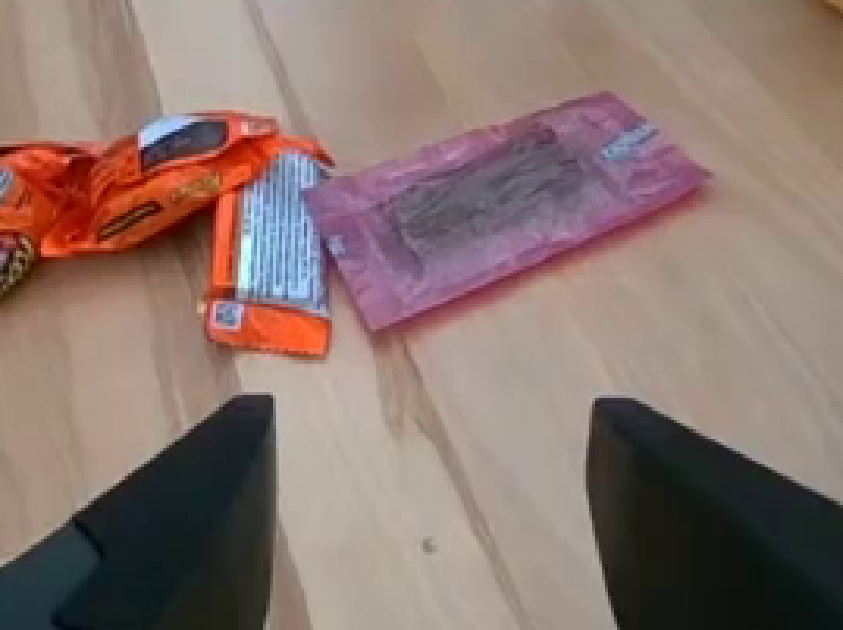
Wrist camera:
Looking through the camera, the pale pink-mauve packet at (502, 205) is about 0.312 metres away.
